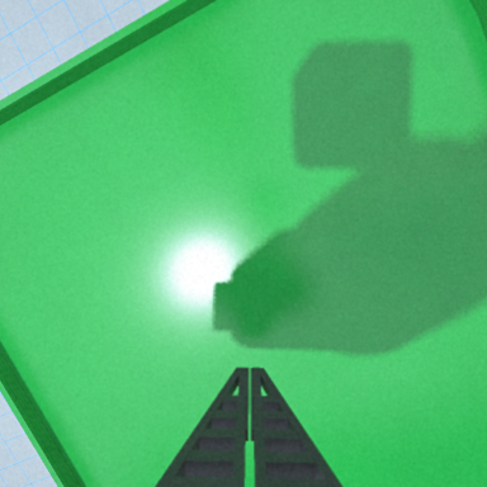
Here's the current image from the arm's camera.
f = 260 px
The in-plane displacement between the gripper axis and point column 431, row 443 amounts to 0.088 m right and 0.045 m down.
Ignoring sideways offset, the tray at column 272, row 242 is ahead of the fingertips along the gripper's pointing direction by 0.017 m.
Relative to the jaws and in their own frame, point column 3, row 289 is 0.122 m left, 0.028 m up and 0.022 m forward.
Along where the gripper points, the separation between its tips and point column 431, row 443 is 0.012 m.
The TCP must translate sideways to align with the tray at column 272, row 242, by 0.010 m right.
